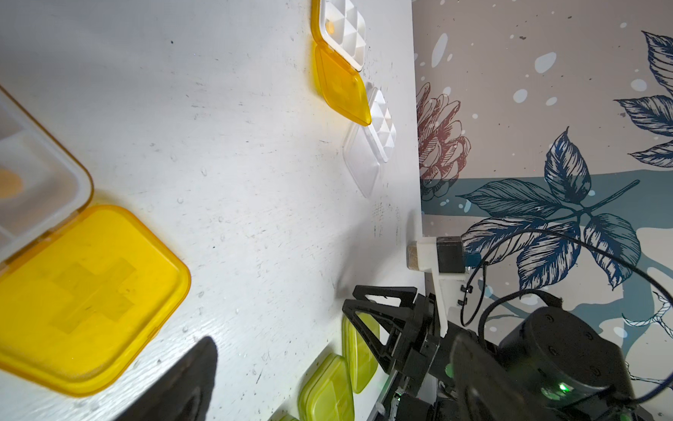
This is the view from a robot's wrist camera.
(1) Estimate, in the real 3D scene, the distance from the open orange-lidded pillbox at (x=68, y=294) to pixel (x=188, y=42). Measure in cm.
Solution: 15.3
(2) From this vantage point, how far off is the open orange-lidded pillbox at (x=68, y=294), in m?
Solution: 0.123
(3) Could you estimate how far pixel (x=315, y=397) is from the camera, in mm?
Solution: 264
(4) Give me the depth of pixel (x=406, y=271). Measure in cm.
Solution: 53.9
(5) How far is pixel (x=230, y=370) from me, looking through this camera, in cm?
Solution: 20.2
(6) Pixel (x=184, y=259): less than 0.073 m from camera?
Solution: No
